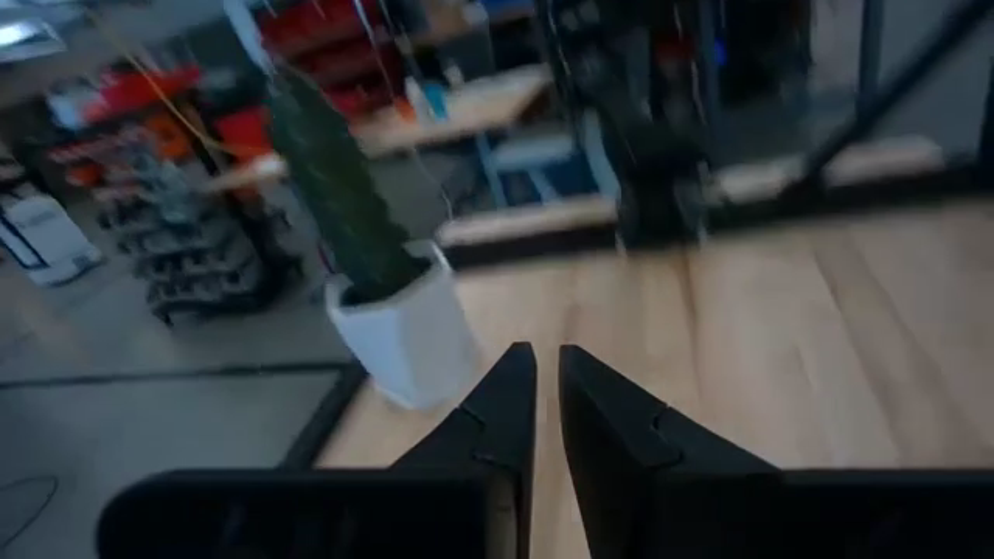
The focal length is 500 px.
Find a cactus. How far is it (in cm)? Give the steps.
Pixel: (312, 140)
Edges: (302, 200), (367, 163)
Apparent span = √((367 - 302)² + (200 - 163)²) = 75 px
True span ≈ 6.9 cm
Distance from the camera = focal length × true span / apparent span = 500 × 6.9 / 75 = 46.0 cm
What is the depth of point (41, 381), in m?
3.212
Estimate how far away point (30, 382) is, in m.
3.236
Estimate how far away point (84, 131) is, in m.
2.724
